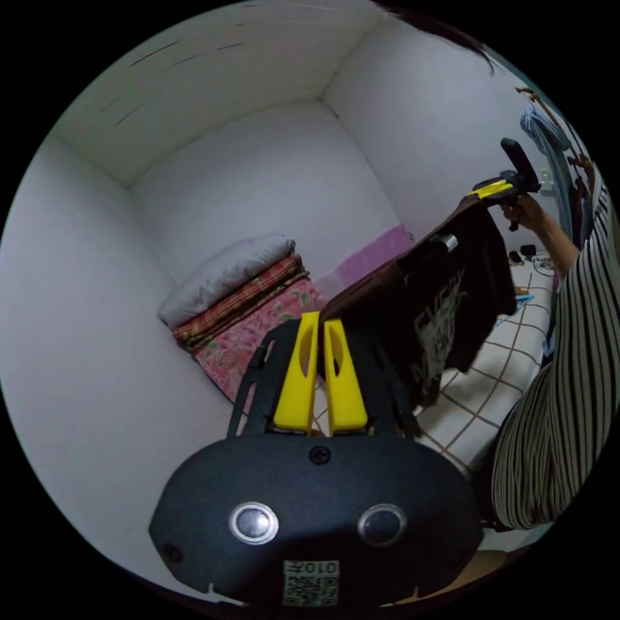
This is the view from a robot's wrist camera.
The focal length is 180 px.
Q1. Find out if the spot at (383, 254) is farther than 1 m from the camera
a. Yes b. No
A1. a.

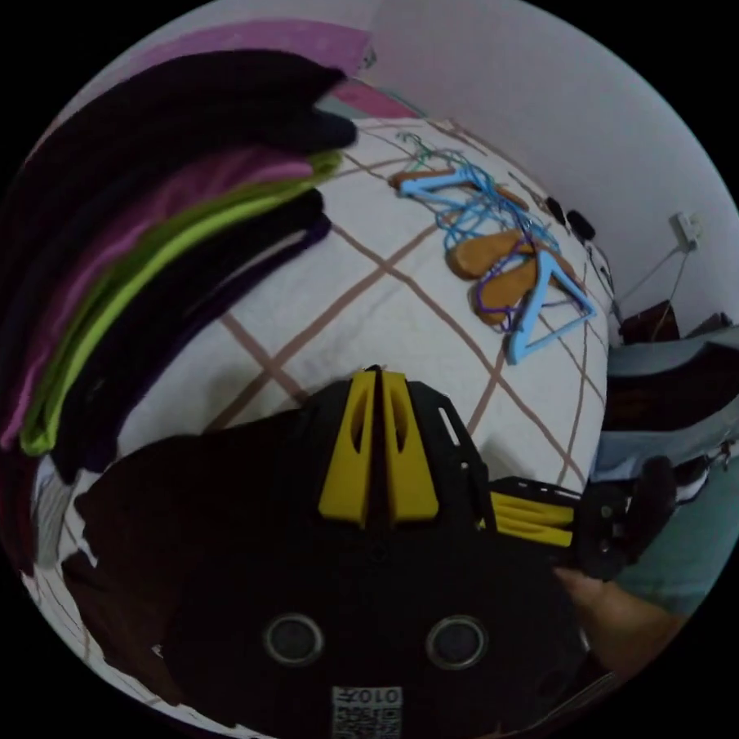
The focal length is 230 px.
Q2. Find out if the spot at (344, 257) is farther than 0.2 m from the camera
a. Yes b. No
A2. a.

